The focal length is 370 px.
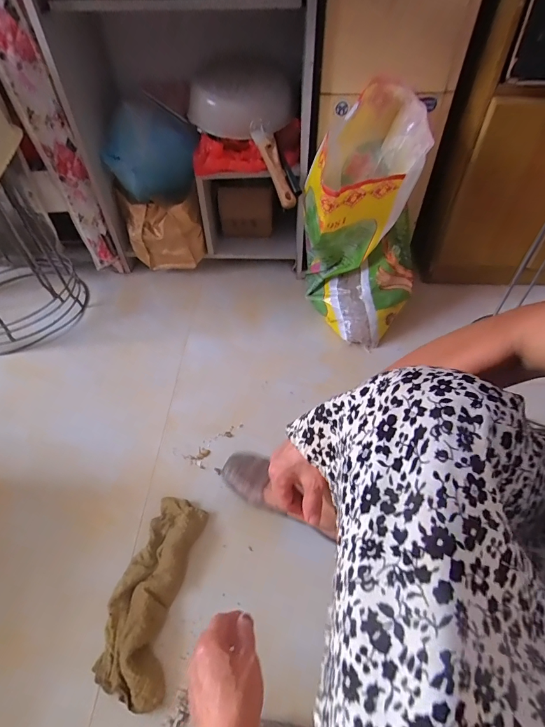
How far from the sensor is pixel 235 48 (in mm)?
778

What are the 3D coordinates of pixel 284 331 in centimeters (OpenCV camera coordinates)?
(3.1, -8.5, 99.2)

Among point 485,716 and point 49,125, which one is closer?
point 485,716

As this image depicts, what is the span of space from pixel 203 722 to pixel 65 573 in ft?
1.71

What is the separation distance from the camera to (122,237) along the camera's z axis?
1051 mm

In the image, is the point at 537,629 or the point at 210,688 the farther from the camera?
the point at 210,688

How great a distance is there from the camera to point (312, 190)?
2.710 ft

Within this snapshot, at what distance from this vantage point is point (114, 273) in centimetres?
110.9

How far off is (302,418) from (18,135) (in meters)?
0.88

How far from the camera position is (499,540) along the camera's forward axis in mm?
201

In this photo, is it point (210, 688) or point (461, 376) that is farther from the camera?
point (210, 688)

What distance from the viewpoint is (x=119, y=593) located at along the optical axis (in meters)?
0.57

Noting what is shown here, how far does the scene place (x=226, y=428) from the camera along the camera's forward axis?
0.79 meters

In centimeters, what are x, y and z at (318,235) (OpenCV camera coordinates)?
(10.3, -28.6, 83.2)

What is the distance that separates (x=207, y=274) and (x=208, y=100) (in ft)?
1.36

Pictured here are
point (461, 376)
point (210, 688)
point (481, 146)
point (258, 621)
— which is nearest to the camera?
point (461, 376)

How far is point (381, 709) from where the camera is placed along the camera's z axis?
169 millimetres

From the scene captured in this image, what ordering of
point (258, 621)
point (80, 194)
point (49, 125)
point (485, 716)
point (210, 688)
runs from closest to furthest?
1. point (485, 716)
2. point (210, 688)
3. point (258, 621)
4. point (49, 125)
5. point (80, 194)

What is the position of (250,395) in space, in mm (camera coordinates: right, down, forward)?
(-50, 73, 849)

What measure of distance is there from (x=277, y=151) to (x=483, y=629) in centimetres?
91.6

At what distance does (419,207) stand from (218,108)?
509 mm

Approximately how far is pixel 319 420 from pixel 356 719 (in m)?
0.19

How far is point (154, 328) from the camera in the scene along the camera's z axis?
94.9cm
